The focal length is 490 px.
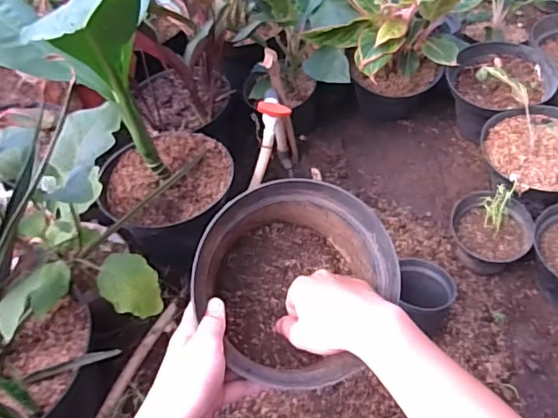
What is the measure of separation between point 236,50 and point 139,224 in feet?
1.526

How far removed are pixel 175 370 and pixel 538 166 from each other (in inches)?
32.33

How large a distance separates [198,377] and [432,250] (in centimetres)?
71.7

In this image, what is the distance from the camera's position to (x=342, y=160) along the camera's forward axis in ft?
3.880

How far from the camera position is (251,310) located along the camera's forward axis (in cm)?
49.0

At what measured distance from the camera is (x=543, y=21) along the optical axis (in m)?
1.233

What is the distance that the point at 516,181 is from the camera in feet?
2.871

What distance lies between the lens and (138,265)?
2.547ft

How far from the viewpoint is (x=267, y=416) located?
0.807 m

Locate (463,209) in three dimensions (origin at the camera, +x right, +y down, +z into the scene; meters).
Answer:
(0.361, 0.001, 0.930)

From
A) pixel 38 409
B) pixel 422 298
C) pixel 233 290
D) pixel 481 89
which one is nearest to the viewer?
pixel 233 290

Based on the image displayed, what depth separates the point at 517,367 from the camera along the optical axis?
0.837 metres

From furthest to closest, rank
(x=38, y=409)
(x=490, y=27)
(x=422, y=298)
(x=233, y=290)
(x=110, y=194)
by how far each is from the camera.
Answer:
1. (x=490, y=27)
2. (x=110, y=194)
3. (x=422, y=298)
4. (x=38, y=409)
5. (x=233, y=290)

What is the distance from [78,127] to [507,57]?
3.238ft

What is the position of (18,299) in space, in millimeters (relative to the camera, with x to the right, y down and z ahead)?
(-297, 100, 642)

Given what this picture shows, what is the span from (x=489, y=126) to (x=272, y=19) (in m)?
0.528

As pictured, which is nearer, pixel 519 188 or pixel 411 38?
pixel 519 188

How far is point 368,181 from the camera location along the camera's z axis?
44.86 inches

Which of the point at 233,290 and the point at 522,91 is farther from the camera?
the point at 522,91

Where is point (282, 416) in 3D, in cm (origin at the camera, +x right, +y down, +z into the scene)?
(1.1, 30.7, 79.3)

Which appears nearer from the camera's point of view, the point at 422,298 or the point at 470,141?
the point at 422,298

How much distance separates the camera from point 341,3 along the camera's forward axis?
3.325ft

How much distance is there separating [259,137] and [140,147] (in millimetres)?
226
